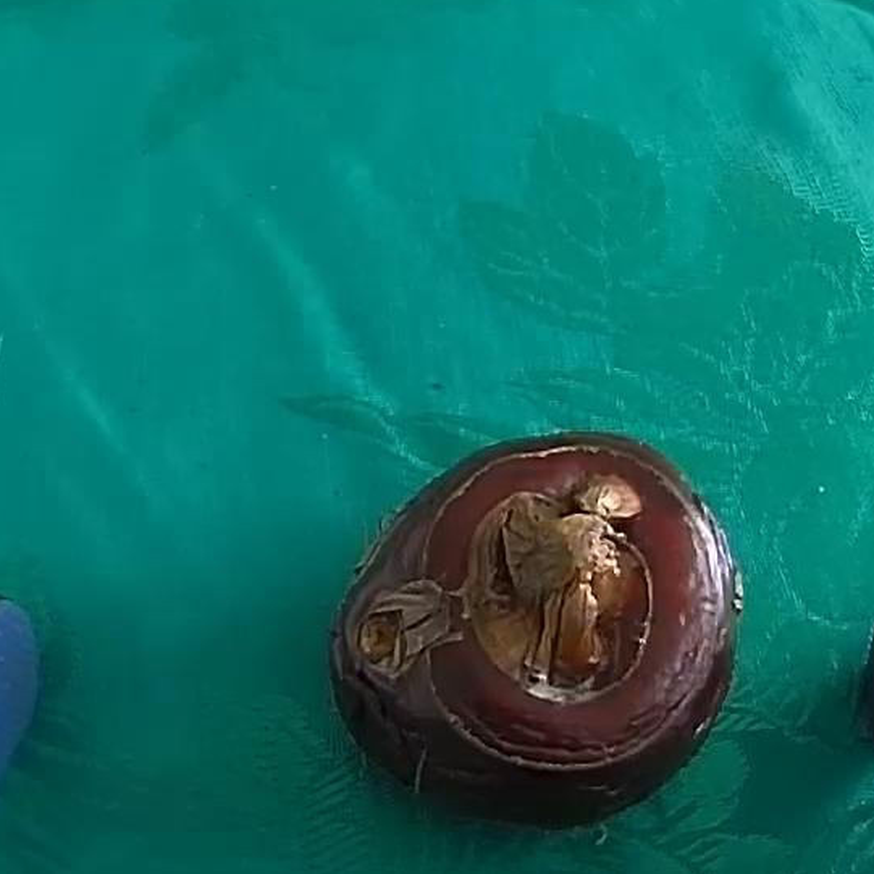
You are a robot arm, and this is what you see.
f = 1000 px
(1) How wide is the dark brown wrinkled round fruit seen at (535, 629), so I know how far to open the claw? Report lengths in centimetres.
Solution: 3.9 cm
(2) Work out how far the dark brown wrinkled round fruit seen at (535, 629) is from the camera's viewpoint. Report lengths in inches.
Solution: 3.6 in
